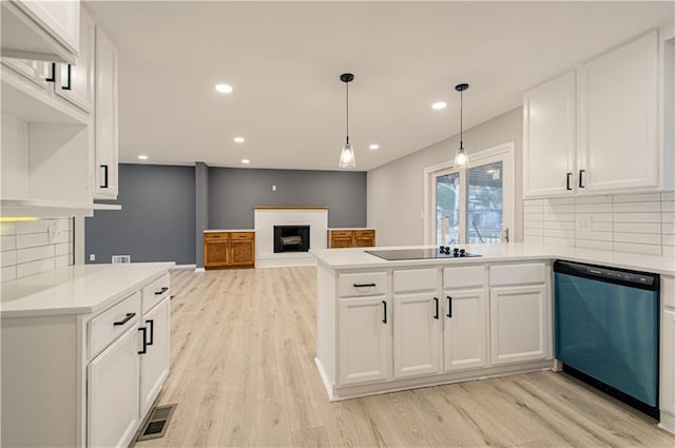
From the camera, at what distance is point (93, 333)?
122 centimetres

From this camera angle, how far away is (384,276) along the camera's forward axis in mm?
2088

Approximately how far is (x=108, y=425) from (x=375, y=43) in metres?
2.56

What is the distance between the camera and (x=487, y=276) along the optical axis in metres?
2.29

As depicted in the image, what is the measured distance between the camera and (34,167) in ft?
5.42

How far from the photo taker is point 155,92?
117 inches

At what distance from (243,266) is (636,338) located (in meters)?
6.71

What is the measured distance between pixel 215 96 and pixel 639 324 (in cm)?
372

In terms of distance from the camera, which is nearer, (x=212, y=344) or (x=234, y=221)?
(x=212, y=344)

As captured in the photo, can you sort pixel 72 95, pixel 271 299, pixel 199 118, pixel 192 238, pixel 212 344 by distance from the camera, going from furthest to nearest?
pixel 192 238
pixel 271 299
pixel 199 118
pixel 212 344
pixel 72 95

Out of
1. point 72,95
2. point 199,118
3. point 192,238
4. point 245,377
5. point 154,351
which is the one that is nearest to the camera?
point 72,95

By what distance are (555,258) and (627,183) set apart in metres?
0.67

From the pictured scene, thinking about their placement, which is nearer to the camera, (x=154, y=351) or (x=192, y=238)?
(x=154, y=351)

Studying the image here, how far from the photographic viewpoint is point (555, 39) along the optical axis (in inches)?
82.7

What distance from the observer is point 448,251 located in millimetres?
2566

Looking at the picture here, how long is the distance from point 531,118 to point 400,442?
2840mm

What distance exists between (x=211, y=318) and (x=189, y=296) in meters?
1.26

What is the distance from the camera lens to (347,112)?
357 cm

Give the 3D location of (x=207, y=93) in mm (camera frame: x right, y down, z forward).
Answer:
(-1252, -1257, 3008)

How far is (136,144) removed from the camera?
5195 mm

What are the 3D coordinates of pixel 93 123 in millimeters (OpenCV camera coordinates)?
(-1452, -596, 1861)

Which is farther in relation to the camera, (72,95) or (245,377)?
(245,377)

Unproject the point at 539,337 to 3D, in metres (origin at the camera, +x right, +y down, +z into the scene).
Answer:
(1.55, 0.87, 2.40)
